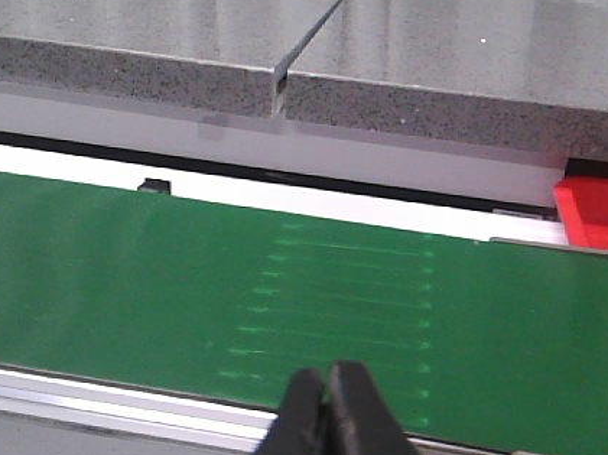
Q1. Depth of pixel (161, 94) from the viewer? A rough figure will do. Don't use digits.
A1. Twenty-two inches.

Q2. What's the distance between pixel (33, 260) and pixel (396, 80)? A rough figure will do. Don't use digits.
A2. Twelve inches.

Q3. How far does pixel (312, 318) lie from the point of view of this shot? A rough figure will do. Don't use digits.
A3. Twelve inches.

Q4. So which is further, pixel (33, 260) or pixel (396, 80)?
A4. Pixel (396, 80).

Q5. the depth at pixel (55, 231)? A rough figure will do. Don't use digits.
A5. Fourteen inches.

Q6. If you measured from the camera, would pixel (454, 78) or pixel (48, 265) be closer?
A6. Pixel (48, 265).

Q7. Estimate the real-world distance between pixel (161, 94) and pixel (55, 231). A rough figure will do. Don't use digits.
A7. Nine inches.

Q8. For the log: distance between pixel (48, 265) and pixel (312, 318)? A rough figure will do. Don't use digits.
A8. Five inches.

